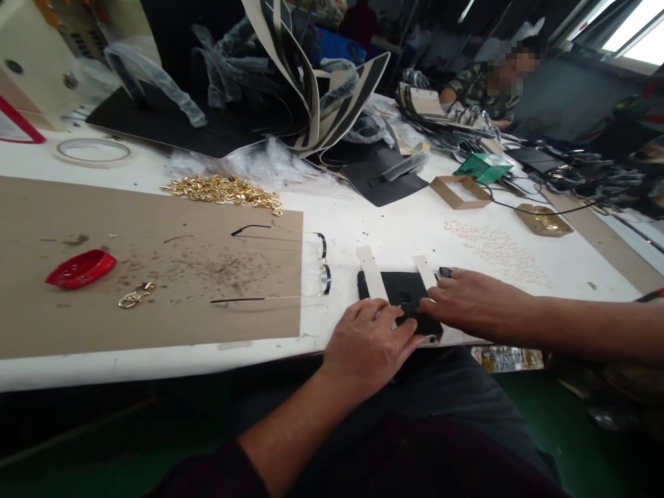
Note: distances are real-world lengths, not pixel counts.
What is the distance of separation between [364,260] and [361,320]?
14.9 centimetres

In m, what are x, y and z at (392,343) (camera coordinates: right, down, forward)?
(0.069, 0.142, 0.236)

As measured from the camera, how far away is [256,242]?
38.3 centimetres

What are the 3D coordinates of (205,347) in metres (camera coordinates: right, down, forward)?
(-0.139, 0.147, 0.266)

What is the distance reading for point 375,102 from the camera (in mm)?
944

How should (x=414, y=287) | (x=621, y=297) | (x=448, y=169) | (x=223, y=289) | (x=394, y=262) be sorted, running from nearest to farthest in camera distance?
(x=223, y=289) < (x=414, y=287) < (x=394, y=262) < (x=621, y=297) < (x=448, y=169)

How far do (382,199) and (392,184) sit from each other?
8.4 centimetres

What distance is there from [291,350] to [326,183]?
43.4 cm

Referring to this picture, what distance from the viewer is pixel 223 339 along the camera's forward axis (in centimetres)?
27.5

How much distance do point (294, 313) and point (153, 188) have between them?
36.8 centimetres

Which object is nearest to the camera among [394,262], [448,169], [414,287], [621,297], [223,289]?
[223,289]

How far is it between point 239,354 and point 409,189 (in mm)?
599

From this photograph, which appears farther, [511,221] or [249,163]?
[511,221]

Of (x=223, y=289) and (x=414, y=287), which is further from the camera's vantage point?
(x=414, y=287)

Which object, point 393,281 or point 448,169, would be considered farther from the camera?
point 448,169

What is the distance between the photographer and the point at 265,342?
0.28 m

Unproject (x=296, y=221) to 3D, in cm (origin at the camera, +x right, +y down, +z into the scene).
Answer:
(-6.5, -6.9, 43.1)

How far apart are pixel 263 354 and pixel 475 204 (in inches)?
28.81

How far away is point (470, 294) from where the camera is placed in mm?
212

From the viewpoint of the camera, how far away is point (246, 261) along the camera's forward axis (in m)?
0.35

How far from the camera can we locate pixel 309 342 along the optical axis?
11.13 inches

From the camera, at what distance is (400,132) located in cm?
87.1

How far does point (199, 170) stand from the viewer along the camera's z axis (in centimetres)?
45.0
